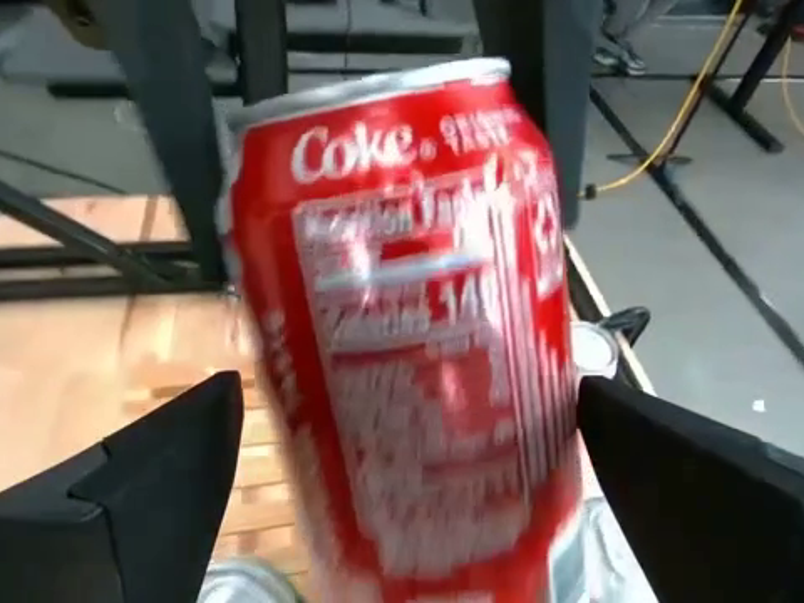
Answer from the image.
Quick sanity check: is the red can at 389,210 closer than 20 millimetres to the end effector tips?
no
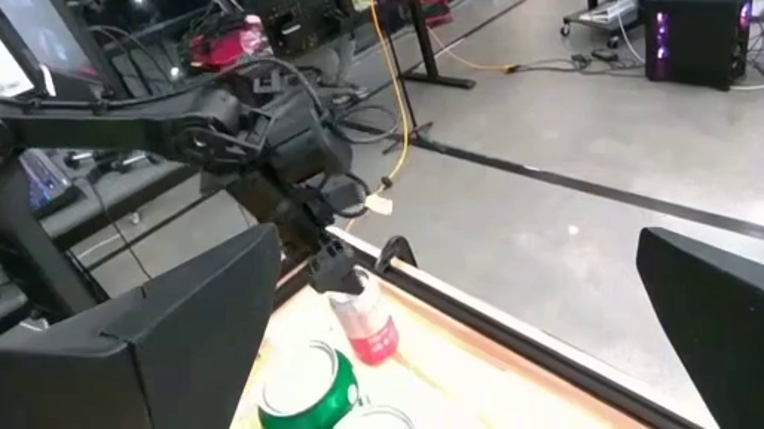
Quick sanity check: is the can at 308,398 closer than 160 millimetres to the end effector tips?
no
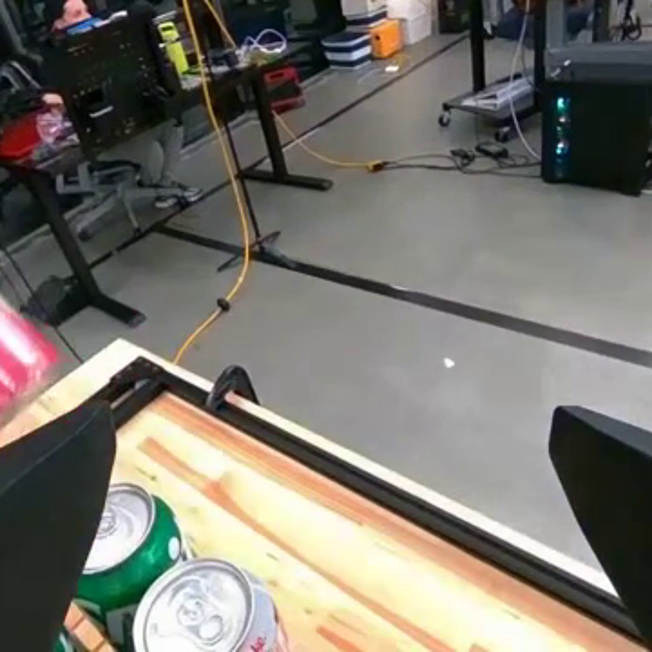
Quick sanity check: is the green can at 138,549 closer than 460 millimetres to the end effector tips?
yes
